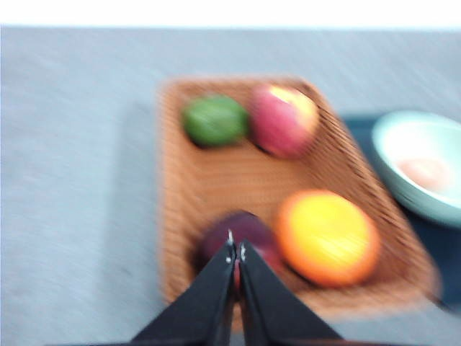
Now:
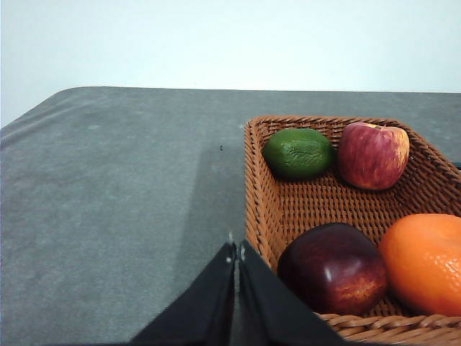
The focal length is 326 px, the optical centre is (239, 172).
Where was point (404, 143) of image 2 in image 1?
[311, 115]
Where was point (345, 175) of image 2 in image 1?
[261, 144]
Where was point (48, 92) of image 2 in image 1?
out of view
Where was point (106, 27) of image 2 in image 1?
out of view
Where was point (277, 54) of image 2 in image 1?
out of view
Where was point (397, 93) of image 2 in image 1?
[323, 29]
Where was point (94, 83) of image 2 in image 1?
out of view
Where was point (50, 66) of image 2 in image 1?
out of view
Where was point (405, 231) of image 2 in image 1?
[298, 215]
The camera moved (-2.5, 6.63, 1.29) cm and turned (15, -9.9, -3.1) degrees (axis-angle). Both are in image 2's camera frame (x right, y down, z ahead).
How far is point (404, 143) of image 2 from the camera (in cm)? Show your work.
In image 1: (311, 115)
Lens distortion: small
Without the rotation = (311, 115) rotated by (-15, 9.9, 3.1) degrees = (373, 206)
Disparity in y = 206 − 143 = 63 px
Pixels from centre = 206 − 172 = 34 px
Depth = (focal length × move down − pixels from centre × move ahead) / disparity = (326 × 6.63 − 34 × 1.29) / 63 = (2161.38 − 43.86) / 63 = 2117.52 / 63 = 33.6 cm
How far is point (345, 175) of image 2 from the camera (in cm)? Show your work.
In image 1: (261, 144)
Lens distortion: small
Without the rotation = (261, 144) rotated by (-15, 9.9, 3.1) degrees = (319, 233)
Disparity in y = 233 − 175 = 58 px
Pixels from centre = 233 − 172 = 61 px
Depth = (focal length × move down − pixels from centre × move ahead) / disparity = (326 × 6.63 − 61 × 1.29) / 58 = (2161.38 − 78.69) / 58 = 2082.69 / 58 = 35.9 cm
